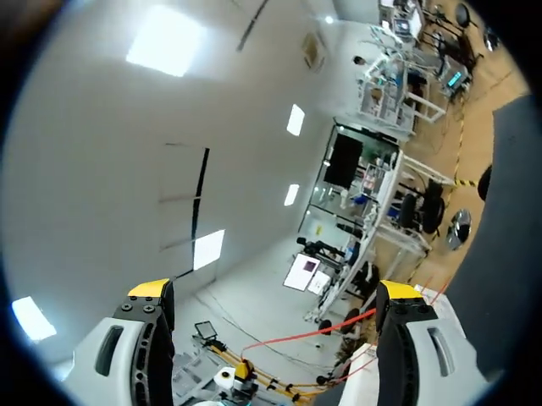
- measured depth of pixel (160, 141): 4.2 feet
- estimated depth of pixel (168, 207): 5.5 feet
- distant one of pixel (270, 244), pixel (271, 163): Pixel (270, 244)
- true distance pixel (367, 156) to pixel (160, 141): 18.4 feet
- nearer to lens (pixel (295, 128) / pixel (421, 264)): Pixel (421, 264)
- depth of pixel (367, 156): 16.6 feet
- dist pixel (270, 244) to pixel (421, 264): 13.5 feet
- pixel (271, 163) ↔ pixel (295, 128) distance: 3.3 feet
